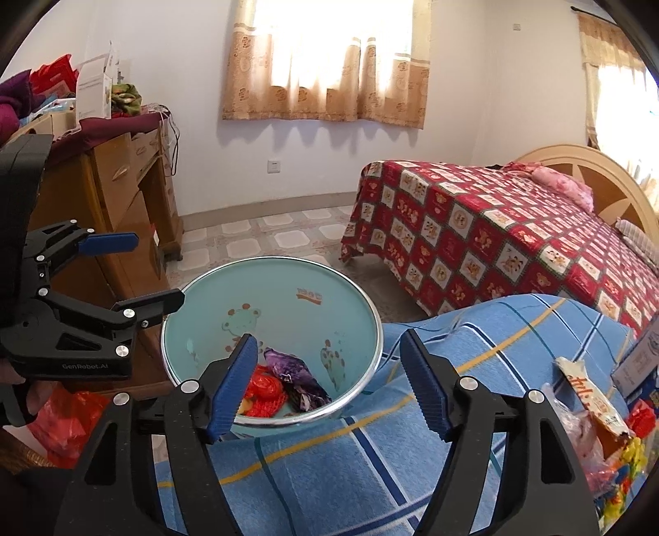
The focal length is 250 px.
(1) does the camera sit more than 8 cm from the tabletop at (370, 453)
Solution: Yes.
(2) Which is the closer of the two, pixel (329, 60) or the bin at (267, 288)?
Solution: The bin at (267, 288).
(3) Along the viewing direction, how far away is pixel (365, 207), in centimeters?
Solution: 105.5 cm.
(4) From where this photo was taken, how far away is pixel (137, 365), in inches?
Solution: 20.5 in.
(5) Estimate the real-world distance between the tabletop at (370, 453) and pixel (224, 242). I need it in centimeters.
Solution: 147.3 cm.
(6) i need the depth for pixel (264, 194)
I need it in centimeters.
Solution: 166.4 cm.
